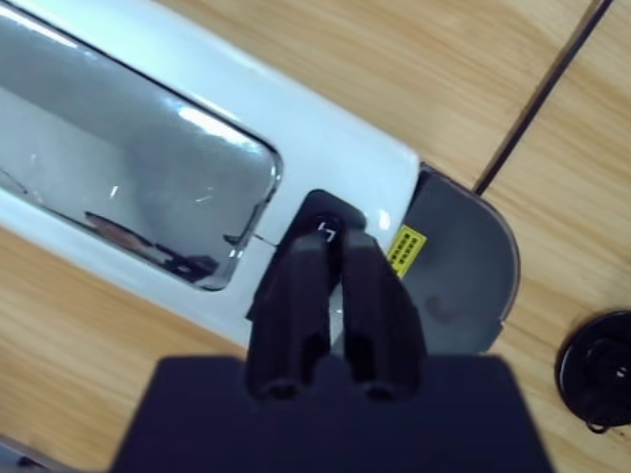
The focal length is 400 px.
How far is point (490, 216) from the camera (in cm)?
17.6
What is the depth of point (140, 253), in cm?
12.7
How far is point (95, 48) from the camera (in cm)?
11.8
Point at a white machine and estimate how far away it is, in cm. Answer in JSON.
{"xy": [64, 106], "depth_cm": 11.8}
